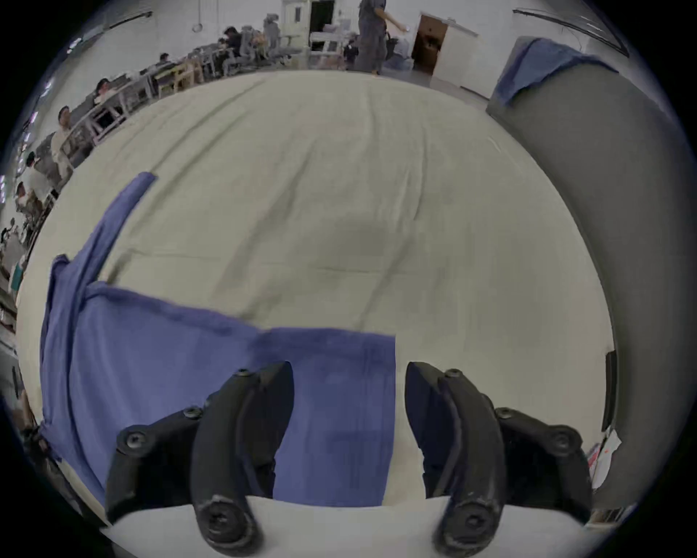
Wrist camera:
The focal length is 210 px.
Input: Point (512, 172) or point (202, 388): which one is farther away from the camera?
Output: point (512, 172)
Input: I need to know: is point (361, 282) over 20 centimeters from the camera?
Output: no
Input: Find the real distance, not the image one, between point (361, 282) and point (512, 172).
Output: 43.4 centimeters
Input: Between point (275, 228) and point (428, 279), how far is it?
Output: 14.3 centimeters
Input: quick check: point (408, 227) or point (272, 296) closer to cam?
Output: point (272, 296)
